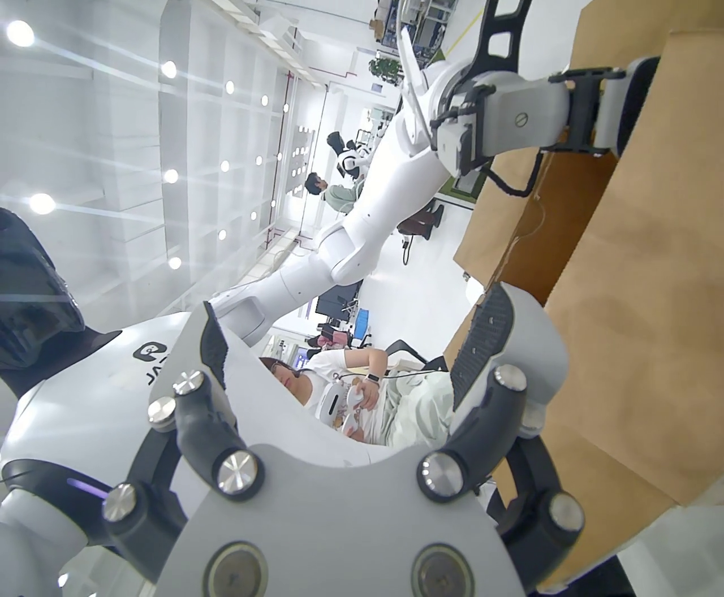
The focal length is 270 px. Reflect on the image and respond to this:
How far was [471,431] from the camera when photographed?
0.064 metres

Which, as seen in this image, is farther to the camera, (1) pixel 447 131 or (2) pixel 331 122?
(2) pixel 331 122

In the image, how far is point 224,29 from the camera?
180.12 inches

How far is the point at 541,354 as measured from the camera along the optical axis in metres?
0.074

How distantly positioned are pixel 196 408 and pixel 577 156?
466mm

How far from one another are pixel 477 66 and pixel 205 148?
243.30 inches

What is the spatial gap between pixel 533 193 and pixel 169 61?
19.341 ft

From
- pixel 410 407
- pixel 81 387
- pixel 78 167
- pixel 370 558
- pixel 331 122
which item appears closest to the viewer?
pixel 370 558

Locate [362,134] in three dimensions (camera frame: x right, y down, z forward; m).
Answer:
(0.251, -3.539, 6.144)

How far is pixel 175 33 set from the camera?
3.879m

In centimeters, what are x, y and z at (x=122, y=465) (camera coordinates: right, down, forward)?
(-22.1, 17.2, 24.5)

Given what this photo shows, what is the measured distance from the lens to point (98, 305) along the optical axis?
410.9 cm

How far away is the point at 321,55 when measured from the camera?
5.655 metres

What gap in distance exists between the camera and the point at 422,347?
2.489 metres

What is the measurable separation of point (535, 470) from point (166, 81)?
6.007m

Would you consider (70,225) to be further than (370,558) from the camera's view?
Yes

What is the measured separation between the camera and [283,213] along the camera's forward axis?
7.228 metres

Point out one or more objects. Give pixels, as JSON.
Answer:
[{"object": "black cable", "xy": [509, 189]}]
